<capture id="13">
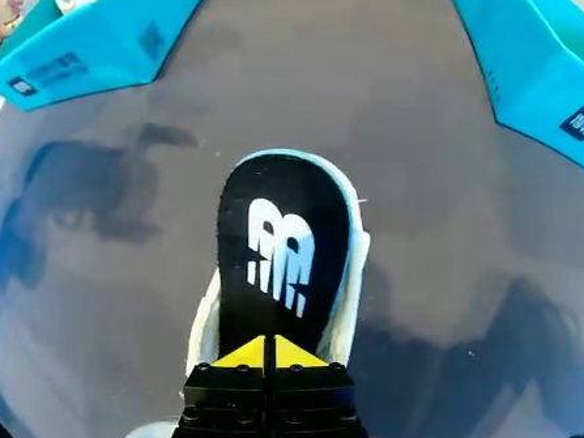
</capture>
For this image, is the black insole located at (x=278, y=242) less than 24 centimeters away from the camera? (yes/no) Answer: yes
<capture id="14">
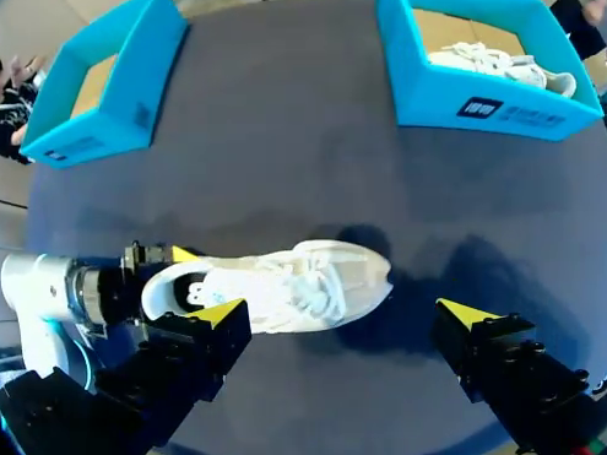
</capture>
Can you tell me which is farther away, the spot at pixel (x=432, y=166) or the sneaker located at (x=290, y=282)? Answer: the spot at pixel (x=432, y=166)
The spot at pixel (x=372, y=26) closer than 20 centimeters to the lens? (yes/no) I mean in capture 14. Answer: no
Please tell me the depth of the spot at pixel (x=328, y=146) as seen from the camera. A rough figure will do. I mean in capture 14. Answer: 34 centimeters
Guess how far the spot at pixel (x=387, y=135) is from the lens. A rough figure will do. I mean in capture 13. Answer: 24 centimeters
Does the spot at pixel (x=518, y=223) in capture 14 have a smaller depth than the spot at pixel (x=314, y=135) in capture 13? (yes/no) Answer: no
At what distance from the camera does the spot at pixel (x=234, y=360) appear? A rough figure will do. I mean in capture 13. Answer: 9 centimeters
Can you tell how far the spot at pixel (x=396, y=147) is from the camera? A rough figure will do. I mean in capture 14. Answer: 33 centimeters
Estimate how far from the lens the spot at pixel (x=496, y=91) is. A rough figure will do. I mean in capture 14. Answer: 21 centimeters
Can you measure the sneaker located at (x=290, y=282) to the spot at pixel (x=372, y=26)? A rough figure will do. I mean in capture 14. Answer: 45 centimeters
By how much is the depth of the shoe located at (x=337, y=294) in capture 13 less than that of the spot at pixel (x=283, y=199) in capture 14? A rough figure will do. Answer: 23 centimeters
